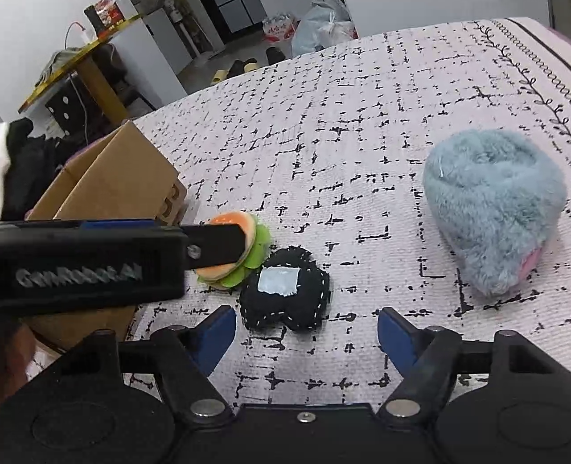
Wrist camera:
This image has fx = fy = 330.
In camera coordinates, the point at (305,223) has a depth of 0.25 meters.
From the viewpoint of this photo, the point at (395,235) is 0.21 meters away.
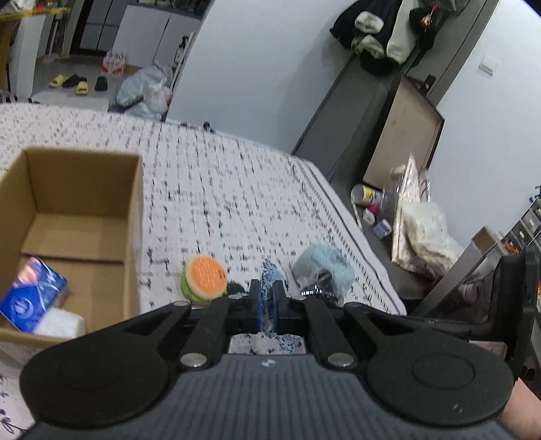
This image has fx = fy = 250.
In camera coordinates, the point at (79,329) has a depth of 0.14 meters.
From the viewpoint of this photo, the point at (190,21) is 1.70 meters away.
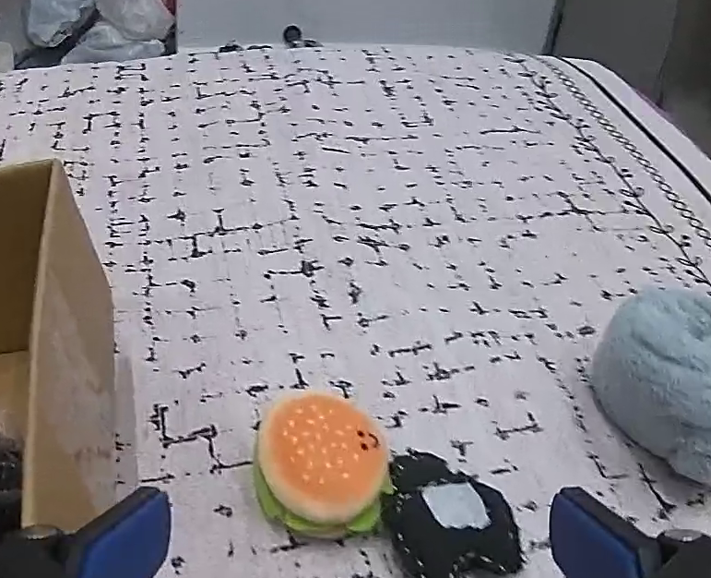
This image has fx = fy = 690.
In camera coordinates, the point at (420,10) has a depth of 1.51 meters.
From the viewpoint of this photo, the point at (109,102) is 0.49 meters away.
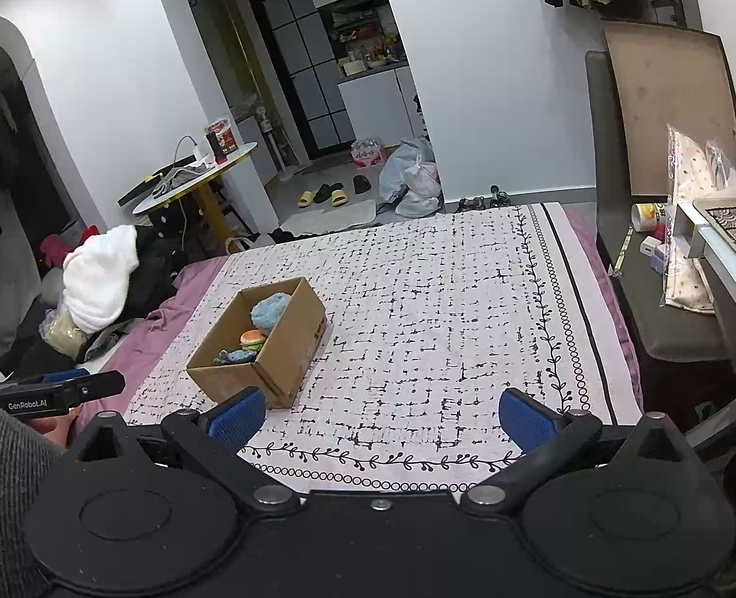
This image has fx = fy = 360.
In camera coordinates, the point at (358,97) has a depth of 2.55 meters.
From the viewpoint of this photo, the point at (165,220) is 1.63 meters away.
